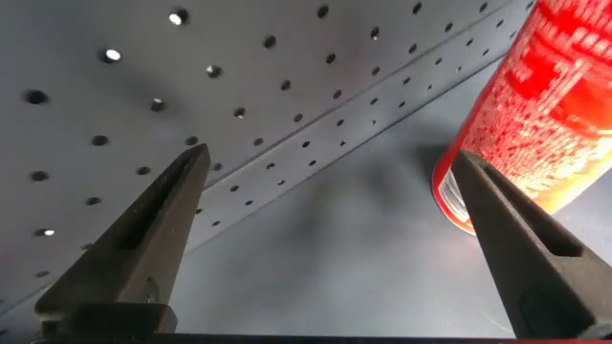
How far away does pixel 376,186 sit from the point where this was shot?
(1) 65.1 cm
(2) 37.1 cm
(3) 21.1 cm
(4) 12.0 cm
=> 3
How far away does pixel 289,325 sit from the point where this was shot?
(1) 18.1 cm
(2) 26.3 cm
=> 1
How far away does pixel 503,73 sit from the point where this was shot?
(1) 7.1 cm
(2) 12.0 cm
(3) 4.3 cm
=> 2
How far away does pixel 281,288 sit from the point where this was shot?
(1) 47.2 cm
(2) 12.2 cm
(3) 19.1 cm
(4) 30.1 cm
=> 3
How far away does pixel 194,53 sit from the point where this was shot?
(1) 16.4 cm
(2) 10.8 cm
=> 2
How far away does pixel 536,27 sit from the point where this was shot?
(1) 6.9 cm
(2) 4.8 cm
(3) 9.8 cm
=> 3
